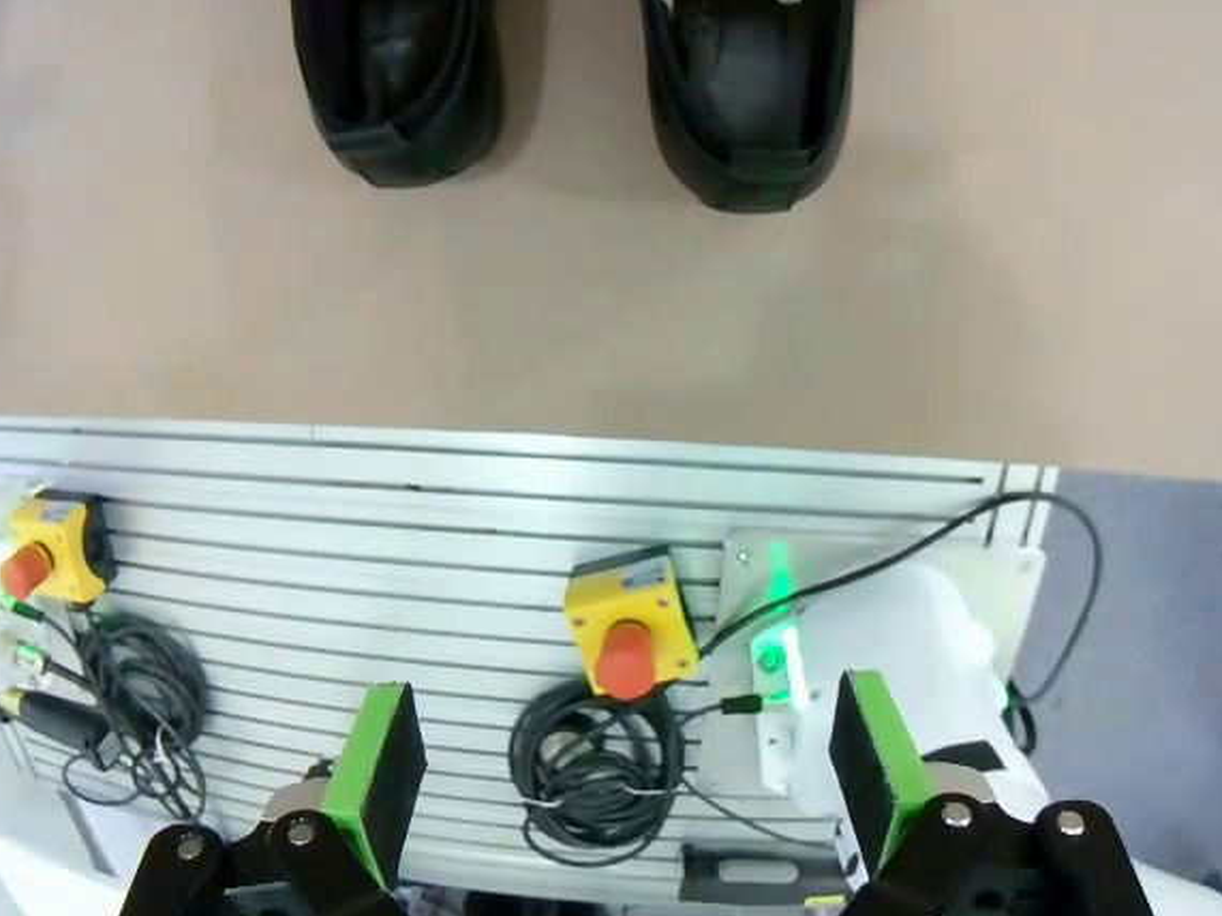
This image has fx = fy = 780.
Q1. With equal real widths, which would appear wider in the image: the glossy black shoe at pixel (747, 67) or the red button at pixel (628, 645)?
1) the glossy black shoe
2) the red button
A1. 1

Q2. In OpenGL-style texture coordinates with v = 0 at the bottom of the image, which has the greater v, the glossy black shoe or the red button at pixel (628, 645)?
1) the glossy black shoe
2) the red button
A2. 1

Q3. Suppose a person claims the red button at pixel (628, 645) is closer to the lens than the glossy black shoe. Is that person wrong or right?
1) right
2) wrong
A3. 2

